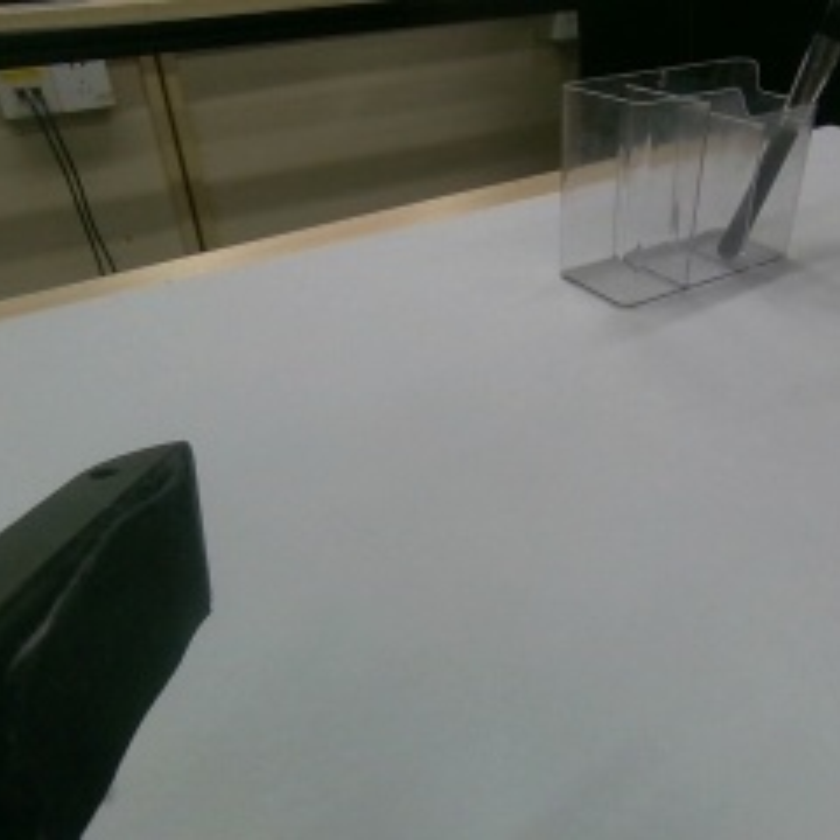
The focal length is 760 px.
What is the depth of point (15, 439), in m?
0.303
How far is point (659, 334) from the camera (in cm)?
36.4
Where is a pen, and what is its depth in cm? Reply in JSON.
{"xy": [785, 131], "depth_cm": 38.5}
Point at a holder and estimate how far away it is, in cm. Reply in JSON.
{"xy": [687, 145], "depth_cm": 35.5}
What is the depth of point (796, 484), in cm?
26.8
